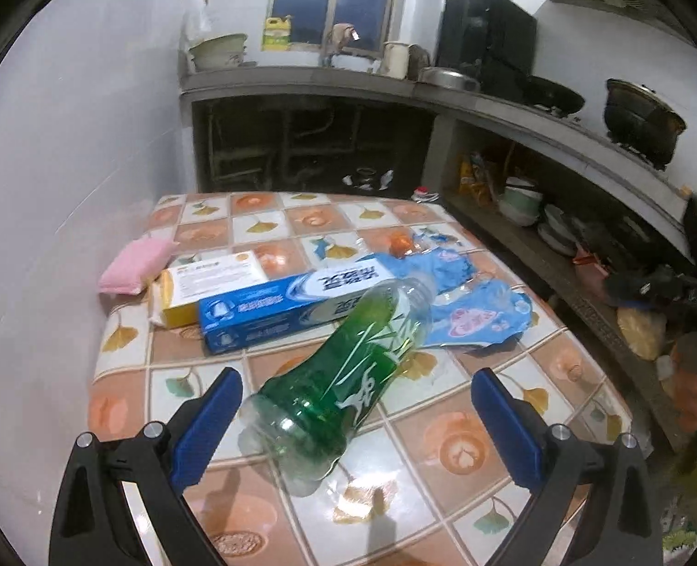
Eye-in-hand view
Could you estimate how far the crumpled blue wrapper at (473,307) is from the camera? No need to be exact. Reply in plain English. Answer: The camera is separated from the crumpled blue wrapper at (473,307) by 325 millimeters.
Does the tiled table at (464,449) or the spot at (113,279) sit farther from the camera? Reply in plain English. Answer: Of the tiled table at (464,449) and the spot at (113,279), the camera is farther from the spot at (113,279).
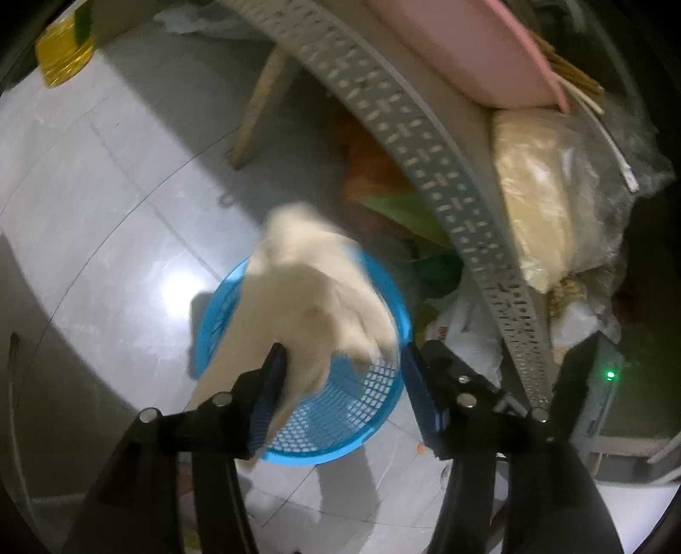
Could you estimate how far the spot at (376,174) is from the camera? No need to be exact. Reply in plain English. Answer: The camera is separated from the spot at (376,174) by 409 millimeters.
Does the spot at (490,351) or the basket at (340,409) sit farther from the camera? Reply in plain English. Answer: Of the spot at (490,351) and the basket at (340,409), the camera is farther from the spot at (490,351).
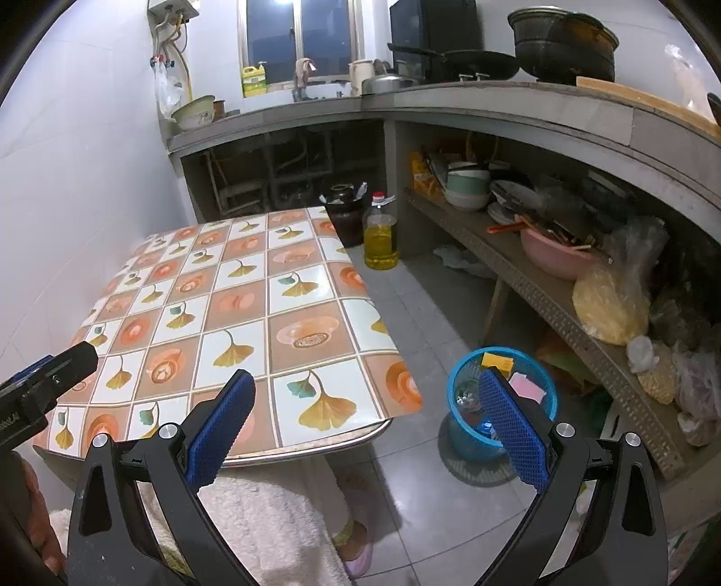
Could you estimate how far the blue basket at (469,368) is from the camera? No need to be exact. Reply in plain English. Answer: The camera is separated from the blue basket at (469,368) by 584 millimeters.
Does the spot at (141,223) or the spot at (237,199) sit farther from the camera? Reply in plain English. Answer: Of the spot at (141,223) and the spot at (237,199), the camera is farther from the spot at (237,199).
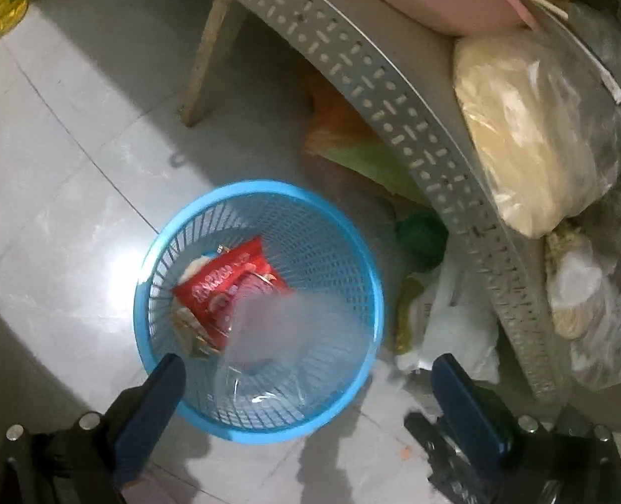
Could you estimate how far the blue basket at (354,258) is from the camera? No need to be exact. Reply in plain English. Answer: The camera is separated from the blue basket at (354,258) by 343 millimeters.
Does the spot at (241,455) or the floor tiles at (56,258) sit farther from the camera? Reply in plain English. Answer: Of the spot at (241,455) and the floor tiles at (56,258), the camera is farther from the spot at (241,455).
